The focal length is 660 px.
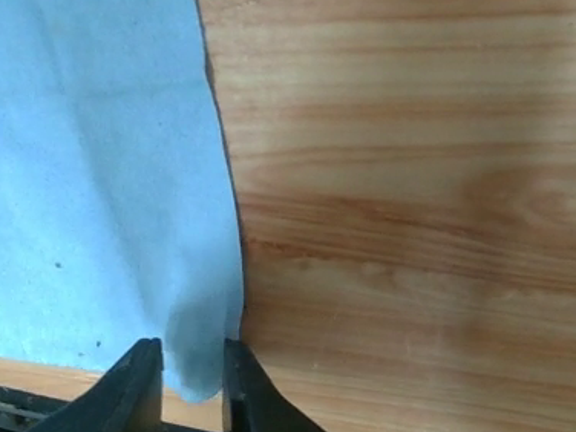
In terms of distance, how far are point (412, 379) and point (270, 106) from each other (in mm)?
66

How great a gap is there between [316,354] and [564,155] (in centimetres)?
6.5

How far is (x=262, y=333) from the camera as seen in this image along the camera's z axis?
146 millimetres

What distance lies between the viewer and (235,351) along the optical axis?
5.08 inches

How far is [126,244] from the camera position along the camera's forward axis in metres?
0.143

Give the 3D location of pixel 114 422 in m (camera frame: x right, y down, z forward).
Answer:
(-0.025, 0.029, 0.089)

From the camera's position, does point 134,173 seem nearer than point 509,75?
No

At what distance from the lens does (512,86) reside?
0.352 ft

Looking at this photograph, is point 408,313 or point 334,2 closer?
point 334,2

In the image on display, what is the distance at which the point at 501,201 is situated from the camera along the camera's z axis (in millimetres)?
117

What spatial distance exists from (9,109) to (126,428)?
7.7 cm

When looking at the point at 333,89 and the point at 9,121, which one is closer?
the point at 333,89

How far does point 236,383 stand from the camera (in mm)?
109

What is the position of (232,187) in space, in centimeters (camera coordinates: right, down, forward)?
(-1.1, -0.5, 12.9)

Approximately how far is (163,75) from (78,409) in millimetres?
61

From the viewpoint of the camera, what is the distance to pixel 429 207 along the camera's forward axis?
0.397 feet

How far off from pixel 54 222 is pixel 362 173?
0.234ft

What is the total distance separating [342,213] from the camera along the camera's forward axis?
4.96 inches

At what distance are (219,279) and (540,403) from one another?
70 millimetres

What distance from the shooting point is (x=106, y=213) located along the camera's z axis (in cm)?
14.1

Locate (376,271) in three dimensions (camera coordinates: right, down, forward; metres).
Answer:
(0.017, 0.011, 0.130)
